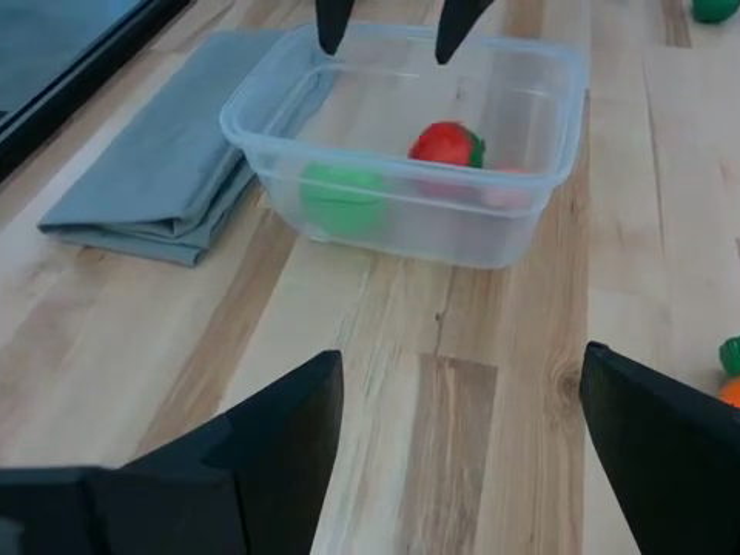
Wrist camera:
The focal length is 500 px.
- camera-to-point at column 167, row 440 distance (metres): 0.245
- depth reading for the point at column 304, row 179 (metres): 0.255
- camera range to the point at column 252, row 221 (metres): 0.330
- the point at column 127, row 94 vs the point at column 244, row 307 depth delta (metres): 0.150
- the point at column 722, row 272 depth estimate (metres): 0.273
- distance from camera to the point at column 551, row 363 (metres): 0.249
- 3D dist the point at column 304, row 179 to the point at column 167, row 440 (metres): 0.142
